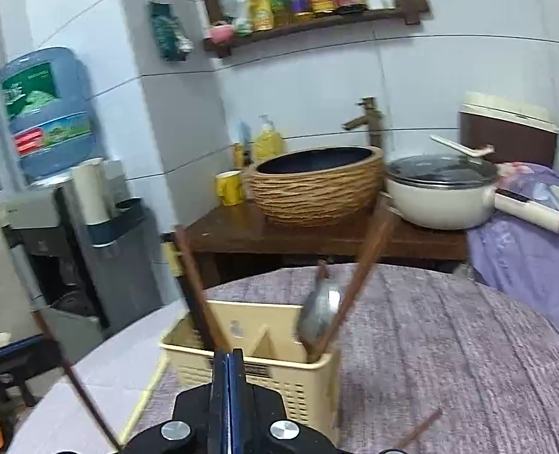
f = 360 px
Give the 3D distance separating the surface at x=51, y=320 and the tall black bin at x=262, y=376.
Tall black bin not visible.
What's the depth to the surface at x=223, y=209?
1181 mm.
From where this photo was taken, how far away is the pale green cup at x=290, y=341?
No pale green cup visible.
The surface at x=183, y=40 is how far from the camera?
971 mm.
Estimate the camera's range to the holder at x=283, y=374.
237 mm.
